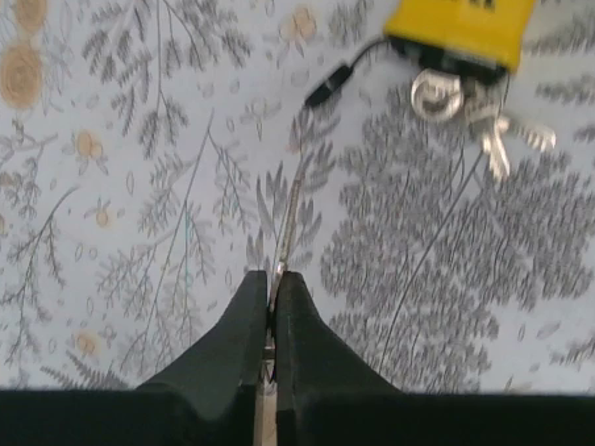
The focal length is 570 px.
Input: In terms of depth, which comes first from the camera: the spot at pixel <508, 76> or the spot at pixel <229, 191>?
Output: spot at pixel <508, 76>
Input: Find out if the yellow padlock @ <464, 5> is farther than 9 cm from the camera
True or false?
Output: True.
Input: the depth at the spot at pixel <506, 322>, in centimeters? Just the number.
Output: 22.5
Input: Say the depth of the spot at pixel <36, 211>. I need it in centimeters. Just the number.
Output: 33.4
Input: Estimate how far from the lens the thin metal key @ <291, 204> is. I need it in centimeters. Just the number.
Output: 25.9
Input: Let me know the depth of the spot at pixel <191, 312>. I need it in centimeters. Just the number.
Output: 29.2
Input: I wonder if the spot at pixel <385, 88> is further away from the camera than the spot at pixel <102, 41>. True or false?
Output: False.
